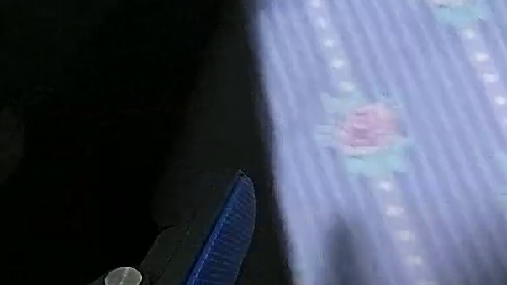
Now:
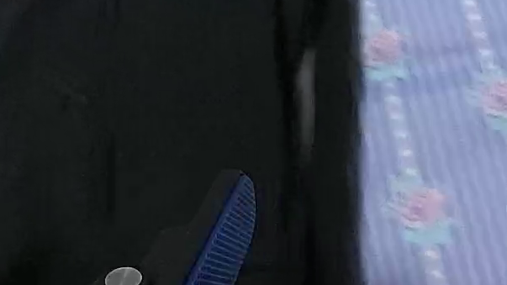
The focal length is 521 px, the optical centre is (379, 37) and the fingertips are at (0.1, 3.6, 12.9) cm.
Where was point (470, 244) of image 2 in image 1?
[433, 169]
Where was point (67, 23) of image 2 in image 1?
out of view
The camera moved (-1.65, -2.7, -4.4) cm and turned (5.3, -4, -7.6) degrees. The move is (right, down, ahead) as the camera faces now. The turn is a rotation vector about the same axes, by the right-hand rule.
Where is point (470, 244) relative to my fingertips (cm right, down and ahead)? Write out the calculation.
Same point in image 1: (433, 169)
Lens distortion: too large to triangulate
Depth by eye ≈ 21.3 cm
Right of the camera ≈ 4.0 cm
Down from the camera ≈ 9.0 cm
From the fingertips = (right, down, depth) - fingertips = (4.0, 9.0, 21.3) - (0.1, 3.6, 12.9) = (3.9, 5.4, 8.4) cm
Would closing now pinch that exact spot? no
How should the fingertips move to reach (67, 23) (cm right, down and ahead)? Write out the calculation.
Same point in image 1: out of view, so can't triangulate
Depth by eye ≈ 27.8 cm
Right of the camera ≈ -19.1 cm
Down from the camera ≈ -0.9 cm
From the fingertips = (right, down, depth) - fingertips = (-19.1, -0.9, 27.8) - (0.1, 3.6, 12.9) = (-19.2, -4.5, 14.9) cm
Would closing now pinch that exact spot? no
